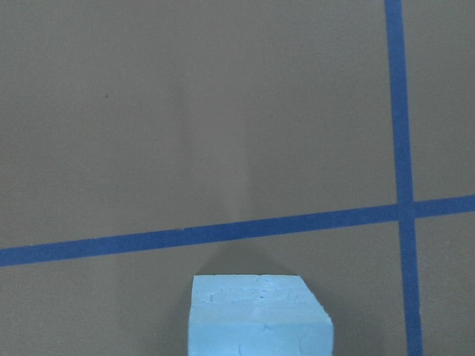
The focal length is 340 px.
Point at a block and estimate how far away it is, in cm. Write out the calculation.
Position in the image: (258, 314)
Endpoints: (189, 315), (328, 315)
Size in the image = 328 - 189 = 139 px
True size ~ 6.0 cm
Distance = focal length * true size / size in the image = 340 * 6.0 / 139 = 14.7 cm
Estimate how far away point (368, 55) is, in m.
0.196
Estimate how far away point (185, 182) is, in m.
0.194
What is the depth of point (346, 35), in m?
0.195
